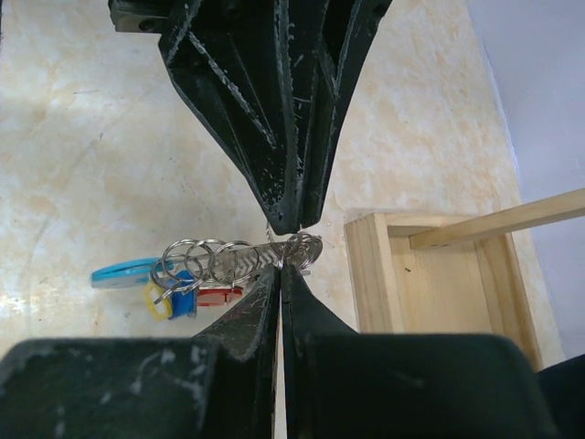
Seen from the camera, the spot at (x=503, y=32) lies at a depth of 64.1 centimetres.
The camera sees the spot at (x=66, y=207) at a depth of 27.5 centimetres.
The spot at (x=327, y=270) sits 37.7 centimetres from the camera.
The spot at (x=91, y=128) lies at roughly 29.9 centimetres from the camera.
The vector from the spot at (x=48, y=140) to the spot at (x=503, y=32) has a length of 73.3 centimetres.
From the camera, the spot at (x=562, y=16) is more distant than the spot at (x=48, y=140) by 28.0 centimetres.
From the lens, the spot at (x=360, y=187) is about 43.0 centimetres away.
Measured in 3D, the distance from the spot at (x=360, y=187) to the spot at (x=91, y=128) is 28.5 centimetres.
